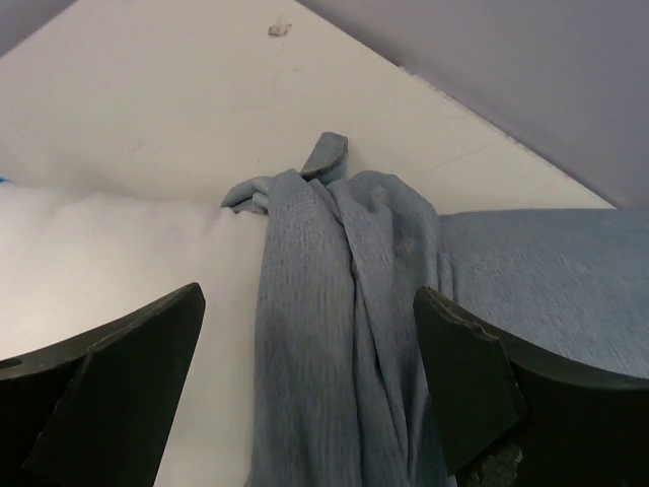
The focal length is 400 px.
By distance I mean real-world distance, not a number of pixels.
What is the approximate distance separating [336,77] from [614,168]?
304 millimetres

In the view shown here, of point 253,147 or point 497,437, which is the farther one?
point 253,147

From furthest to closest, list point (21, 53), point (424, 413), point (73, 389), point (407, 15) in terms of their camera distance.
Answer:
point (21, 53), point (407, 15), point (424, 413), point (73, 389)

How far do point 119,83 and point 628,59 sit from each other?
1.734 ft

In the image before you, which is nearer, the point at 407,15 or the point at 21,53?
the point at 407,15

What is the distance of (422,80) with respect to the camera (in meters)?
0.463

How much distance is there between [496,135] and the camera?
1.424 ft

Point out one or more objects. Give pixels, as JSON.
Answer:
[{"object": "gathered pillowcase", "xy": [334, 304]}, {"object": "pillow", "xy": [101, 264]}]

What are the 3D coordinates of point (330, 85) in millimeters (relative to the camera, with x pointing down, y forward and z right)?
(-190, 468, 3)

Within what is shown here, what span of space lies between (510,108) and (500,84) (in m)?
0.028

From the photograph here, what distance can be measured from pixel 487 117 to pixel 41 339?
0.441 metres

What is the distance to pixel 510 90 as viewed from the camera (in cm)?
37.9

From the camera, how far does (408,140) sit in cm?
43.7

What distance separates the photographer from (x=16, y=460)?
0.063 meters

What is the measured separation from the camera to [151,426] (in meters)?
0.105

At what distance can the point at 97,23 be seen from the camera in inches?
21.09

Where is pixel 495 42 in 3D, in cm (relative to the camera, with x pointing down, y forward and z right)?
(-18.1, 35.0, 14.8)

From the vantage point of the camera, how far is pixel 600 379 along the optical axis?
0.065 metres
